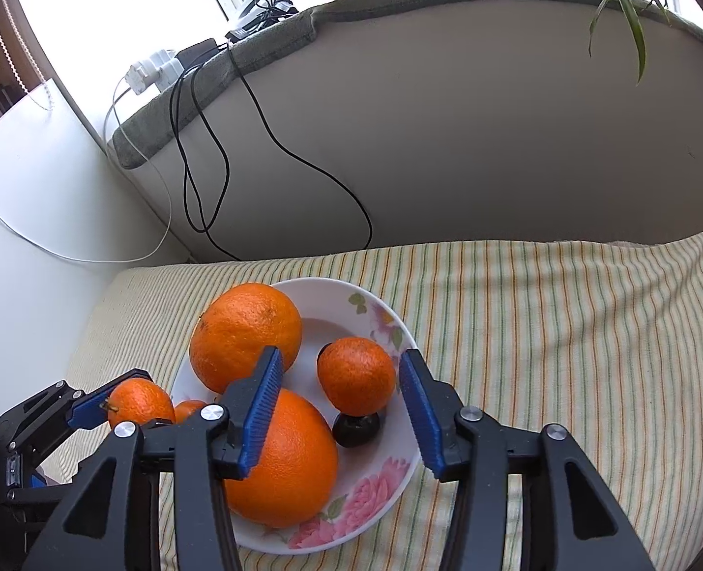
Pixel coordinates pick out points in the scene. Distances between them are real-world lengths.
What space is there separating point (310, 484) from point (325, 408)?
6.8 centimetres

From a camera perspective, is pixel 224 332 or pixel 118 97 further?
pixel 118 97

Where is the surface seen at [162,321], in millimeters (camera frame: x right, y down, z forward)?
(-211, 42, 293)

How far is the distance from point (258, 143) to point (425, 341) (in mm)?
302

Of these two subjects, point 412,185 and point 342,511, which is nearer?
point 342,511

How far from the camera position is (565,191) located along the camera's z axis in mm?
291

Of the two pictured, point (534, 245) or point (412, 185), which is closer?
point (534, 245)

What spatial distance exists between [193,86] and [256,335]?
0.322 m

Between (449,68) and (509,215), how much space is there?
0.204 metres

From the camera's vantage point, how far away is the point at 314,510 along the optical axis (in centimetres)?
11.0

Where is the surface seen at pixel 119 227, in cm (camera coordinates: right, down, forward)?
(-43.0, -10.6, 43.5)

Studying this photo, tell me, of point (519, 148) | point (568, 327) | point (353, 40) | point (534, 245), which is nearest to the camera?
point (568, 327)

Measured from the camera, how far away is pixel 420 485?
0.442 feet

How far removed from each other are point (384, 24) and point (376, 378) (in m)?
0.285

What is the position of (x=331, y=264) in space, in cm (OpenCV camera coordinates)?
(-1.7, -1.7, 25.3)

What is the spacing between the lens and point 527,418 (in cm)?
13.6

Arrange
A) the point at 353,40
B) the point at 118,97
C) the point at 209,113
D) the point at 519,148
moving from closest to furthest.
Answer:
the point at 353,40
the point at 519,148
the point at 209,113
the point at 118,97

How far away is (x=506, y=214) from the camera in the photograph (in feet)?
1.140

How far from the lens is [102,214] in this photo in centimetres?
39.9

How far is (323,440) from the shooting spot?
128 mm

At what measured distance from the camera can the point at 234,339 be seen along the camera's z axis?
0.463ft

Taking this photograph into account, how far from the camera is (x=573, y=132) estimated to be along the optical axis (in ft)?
0.750

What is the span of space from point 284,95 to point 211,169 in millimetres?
170
